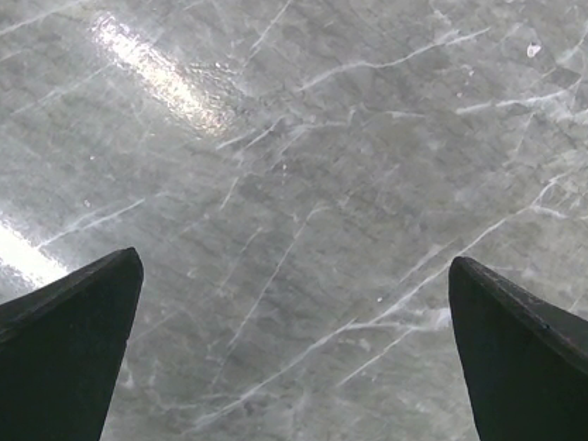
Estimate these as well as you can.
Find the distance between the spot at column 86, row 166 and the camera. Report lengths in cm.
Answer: 29.4 cm
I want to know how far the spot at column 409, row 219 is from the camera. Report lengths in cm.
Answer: 34.1 cm
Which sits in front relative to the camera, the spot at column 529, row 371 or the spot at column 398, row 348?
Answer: the spot at column 529, row 371
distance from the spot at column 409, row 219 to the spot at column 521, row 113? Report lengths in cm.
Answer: 10.3 cm
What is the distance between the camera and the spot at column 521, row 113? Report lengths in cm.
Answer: 35.0 cm
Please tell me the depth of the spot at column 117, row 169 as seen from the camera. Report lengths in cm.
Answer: 29.7 cm
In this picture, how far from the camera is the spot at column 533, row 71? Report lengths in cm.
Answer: 34.9 cm
